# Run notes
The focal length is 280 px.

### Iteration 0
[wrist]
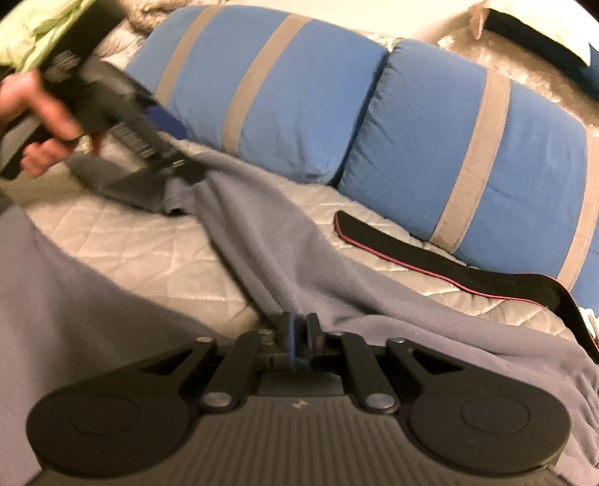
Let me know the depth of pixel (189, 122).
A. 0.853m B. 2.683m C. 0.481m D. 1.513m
C.

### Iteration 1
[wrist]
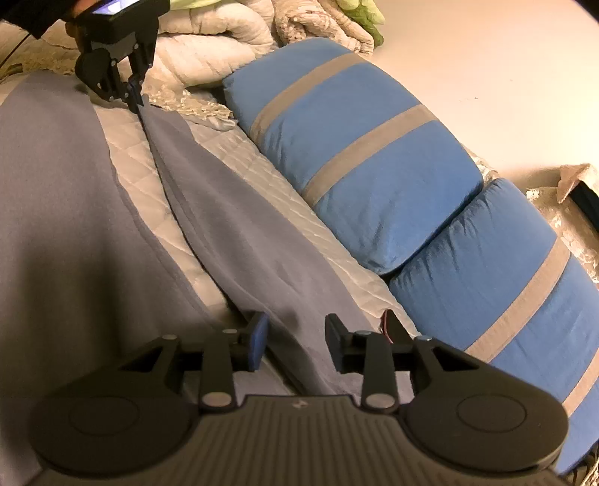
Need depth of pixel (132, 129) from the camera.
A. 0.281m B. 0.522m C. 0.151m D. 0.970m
A.
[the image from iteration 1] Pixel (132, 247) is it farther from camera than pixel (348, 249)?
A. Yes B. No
B.
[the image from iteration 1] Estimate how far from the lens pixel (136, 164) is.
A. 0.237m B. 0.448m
A.
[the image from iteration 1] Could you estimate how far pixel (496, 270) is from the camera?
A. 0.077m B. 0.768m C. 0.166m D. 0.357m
D.
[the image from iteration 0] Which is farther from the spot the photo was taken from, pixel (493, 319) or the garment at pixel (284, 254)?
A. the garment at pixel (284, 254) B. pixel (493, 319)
B.
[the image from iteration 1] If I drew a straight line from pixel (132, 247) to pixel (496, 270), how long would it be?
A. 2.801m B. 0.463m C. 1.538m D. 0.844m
B.
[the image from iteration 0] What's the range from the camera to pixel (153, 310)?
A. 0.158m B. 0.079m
A.
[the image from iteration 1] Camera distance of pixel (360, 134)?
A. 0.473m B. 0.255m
A.
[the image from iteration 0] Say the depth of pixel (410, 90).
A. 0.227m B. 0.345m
B.
